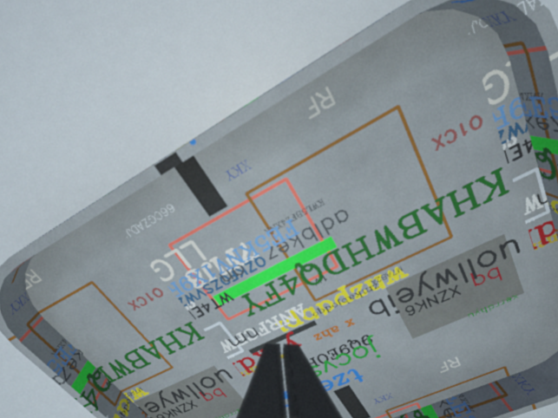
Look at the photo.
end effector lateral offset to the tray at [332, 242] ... Right by 36 millimeters
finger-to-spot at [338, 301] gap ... 103 millimeters
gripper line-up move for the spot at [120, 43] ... Left by 70 millimeters, up by 96 millimeters
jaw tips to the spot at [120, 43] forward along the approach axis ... 85 millimeters
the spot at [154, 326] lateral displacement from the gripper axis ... Left by 74 millimeters
